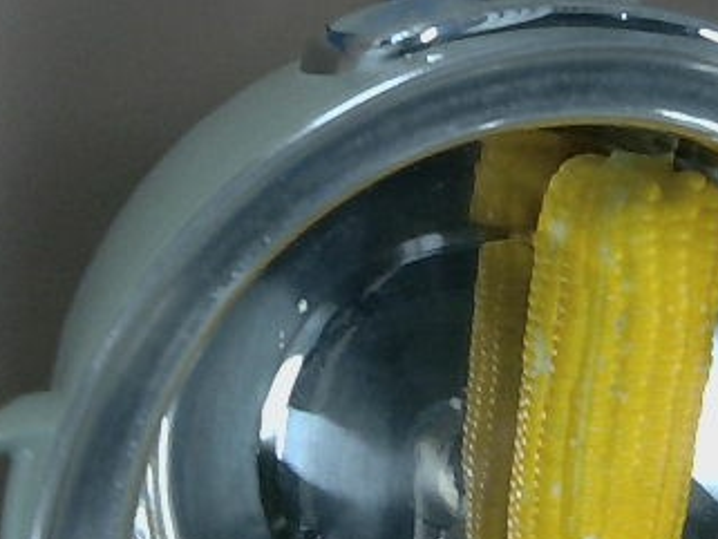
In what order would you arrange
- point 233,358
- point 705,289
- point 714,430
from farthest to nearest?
point 714,430 → point 233,358 → point 705,289

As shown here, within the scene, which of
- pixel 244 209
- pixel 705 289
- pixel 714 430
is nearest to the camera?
pixel 244 209

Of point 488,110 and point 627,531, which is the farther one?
point 627,531

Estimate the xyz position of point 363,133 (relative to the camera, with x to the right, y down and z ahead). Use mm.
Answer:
(1, -28, 215)

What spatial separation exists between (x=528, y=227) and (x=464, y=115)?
87mm

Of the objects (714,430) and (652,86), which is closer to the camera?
(652,86)

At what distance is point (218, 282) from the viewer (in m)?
0.216

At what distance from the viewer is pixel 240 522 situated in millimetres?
312

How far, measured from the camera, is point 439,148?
0.723 ft

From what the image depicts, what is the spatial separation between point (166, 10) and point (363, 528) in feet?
0.561

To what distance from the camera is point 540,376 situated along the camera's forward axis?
28.5cm

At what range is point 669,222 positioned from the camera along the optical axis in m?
0.262

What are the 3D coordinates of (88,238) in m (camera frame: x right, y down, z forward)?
(-0.084, -0.010, 0.330)

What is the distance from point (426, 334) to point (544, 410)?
0.159ft

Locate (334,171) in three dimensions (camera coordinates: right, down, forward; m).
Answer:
(-0.005, -0.020, 0.215)

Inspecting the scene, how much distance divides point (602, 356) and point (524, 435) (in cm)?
3.6

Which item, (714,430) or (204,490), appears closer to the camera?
(204,490)

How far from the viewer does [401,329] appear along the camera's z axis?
31.6 cm

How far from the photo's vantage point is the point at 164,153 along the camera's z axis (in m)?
0.329

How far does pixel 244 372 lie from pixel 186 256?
94 millimetres

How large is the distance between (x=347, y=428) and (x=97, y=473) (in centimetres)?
11.0

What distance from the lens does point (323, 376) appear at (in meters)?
0.314

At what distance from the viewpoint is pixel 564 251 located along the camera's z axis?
27.4 cm
